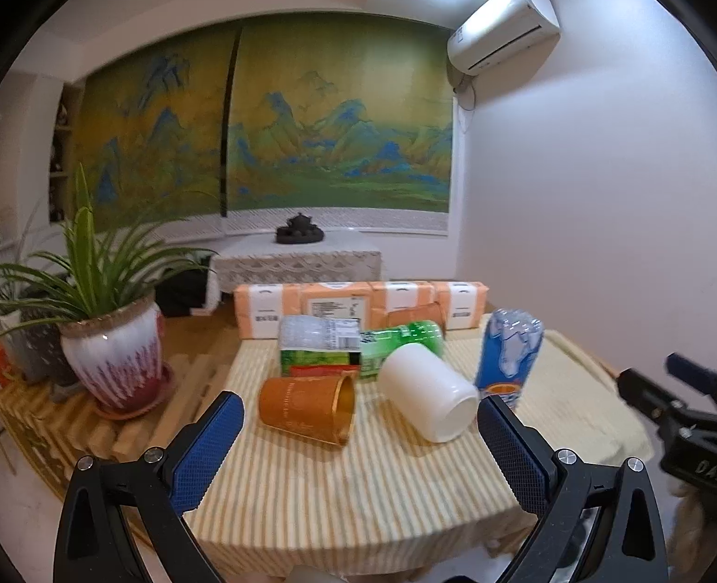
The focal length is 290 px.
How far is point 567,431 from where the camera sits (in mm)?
242

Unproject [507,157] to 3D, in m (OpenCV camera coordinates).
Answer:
(0.799, -0.737, 1.274)

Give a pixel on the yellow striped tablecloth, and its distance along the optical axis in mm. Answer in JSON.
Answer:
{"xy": [360, 495], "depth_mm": 196}

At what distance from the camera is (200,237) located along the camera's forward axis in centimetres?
164.2

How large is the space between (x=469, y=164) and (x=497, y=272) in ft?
2.526

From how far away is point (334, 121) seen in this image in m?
1.556

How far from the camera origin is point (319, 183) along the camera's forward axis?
168.2 cm

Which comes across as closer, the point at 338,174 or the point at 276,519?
the point at 276,519

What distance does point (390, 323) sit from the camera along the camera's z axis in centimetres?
44.9

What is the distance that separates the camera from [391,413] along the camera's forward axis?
11.81 inches

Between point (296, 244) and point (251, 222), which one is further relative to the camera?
point (251, 222)

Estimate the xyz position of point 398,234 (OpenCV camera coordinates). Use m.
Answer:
(0.267, -0.381, 1.864)

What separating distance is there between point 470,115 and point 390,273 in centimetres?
125.8

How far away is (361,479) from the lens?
0.212 metres

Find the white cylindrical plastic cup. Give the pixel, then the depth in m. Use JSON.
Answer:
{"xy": [427, 393], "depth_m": 0.246}

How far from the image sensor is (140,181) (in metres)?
1.436

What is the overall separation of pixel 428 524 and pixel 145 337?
0.348 metres

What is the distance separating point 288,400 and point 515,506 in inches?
9.12

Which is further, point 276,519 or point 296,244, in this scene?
point 296,244
